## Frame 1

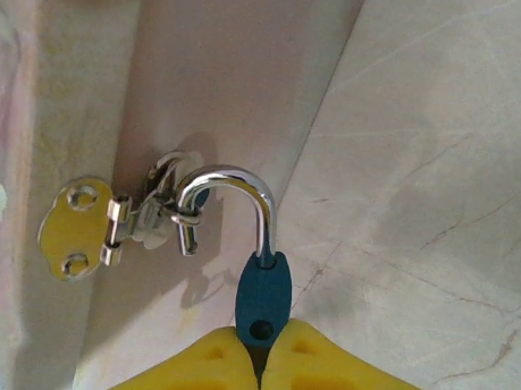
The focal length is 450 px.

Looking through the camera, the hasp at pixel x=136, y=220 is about 8.6 cm away.
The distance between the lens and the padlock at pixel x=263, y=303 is 9.4 cm.
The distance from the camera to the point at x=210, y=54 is 7.9 cm.
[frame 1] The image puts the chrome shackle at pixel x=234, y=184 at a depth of 8.6 cm.
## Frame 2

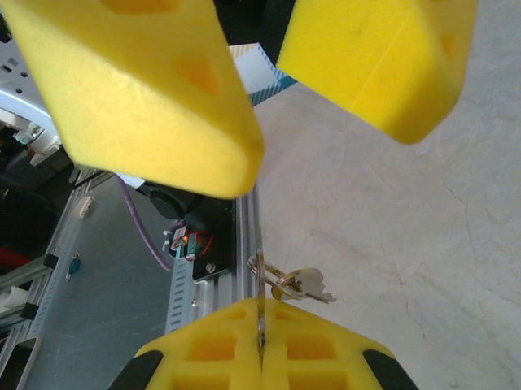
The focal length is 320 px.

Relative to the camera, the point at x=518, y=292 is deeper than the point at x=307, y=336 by 18.7 cm.
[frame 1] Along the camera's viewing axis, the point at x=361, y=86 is 12.1 cm out.
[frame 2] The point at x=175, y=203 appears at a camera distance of 41.0 cm.
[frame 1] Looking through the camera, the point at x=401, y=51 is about 11.2 cm away.
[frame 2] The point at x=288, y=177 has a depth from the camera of 47.6 cm.
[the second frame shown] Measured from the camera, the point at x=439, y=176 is 34.8 cm away.
